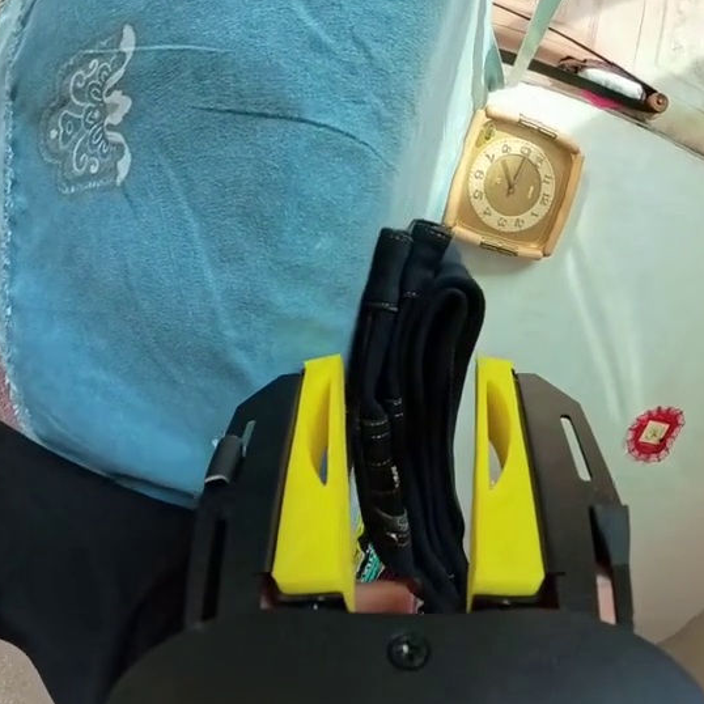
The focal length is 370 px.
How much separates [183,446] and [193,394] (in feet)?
0.178

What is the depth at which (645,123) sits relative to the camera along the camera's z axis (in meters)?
1.009

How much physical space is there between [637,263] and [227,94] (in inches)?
66.38

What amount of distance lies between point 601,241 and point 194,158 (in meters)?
1.583

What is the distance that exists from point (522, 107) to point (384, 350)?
143.2 cm

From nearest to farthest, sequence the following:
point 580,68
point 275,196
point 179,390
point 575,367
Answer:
1. point 275,196
2. point 179,390
3. point 580,68
4. point 575,367

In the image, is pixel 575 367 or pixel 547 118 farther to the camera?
pixel 575 367

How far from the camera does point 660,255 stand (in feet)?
3.910

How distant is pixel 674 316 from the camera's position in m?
1.257

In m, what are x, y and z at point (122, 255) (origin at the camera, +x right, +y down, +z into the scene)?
(-0.164, -0.068, 0.231)

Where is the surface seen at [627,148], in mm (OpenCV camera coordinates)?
(1074, -860, 1080)

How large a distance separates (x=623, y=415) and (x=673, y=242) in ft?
2.886

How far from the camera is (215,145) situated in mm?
190

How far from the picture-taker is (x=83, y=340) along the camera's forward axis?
0.894 ft

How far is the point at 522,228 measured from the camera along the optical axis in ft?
4.209

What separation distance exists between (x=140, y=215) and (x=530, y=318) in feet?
5.032

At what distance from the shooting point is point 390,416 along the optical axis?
0.283 m

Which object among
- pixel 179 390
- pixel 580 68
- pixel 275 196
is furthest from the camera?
pixel 580 68

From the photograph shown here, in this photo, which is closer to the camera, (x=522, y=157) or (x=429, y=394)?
(x=429, y=394)

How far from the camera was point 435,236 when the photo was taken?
0.269 meters

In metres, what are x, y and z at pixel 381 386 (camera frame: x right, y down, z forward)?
(0.022, 0.027, 0.282)

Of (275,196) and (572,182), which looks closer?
(275,196)

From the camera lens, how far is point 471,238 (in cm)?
127.2
